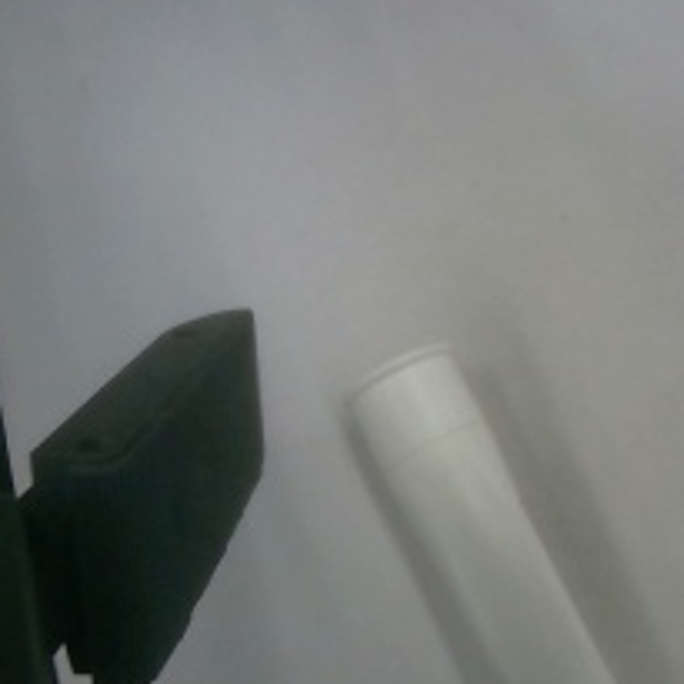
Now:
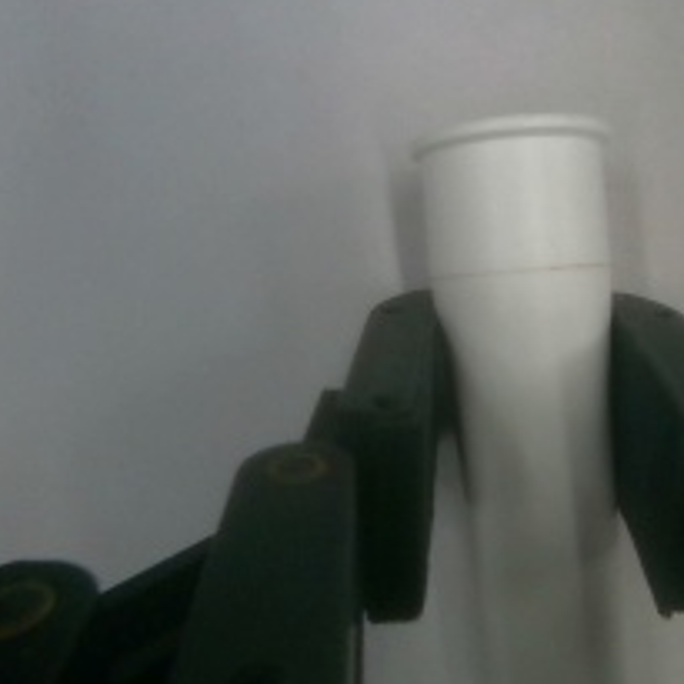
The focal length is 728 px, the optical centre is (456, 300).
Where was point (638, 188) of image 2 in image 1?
[508, 383]
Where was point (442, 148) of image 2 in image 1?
[362, 392]
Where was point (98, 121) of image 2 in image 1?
hidden
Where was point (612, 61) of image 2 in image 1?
[473, 309]
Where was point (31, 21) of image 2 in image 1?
[105, 364]
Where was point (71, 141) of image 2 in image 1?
hidden
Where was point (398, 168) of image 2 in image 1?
[350, 404]
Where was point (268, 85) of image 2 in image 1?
[259, 370]
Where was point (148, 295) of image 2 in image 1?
hidden
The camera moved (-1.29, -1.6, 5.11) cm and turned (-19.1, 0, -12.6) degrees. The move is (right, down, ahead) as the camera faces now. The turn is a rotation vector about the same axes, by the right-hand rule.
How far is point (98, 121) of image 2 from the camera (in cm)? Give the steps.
Same point in image 1: hidden, so can't triangulate
Estimated depth ~ 11.0 cm
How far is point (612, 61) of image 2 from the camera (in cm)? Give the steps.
Same point in image 1: (473, 309)
Lens distortion: small
With the camera's turn undone = (473, 309) rotated by (19.1, 0, 12.6) degrees = (499, 64)
Shift in x = 499 - 612 = -113 px
Pixels from centre = 499 - 456 = 43 px
Depth = (focal length * move right - pixels from centre * move ahead) / shift = (728 * (-1.29) - 43 * 5.11) / (-113) = (-939.12 - 219.73) / (-113) = -1158.85 / (-113) = 10.3 cm
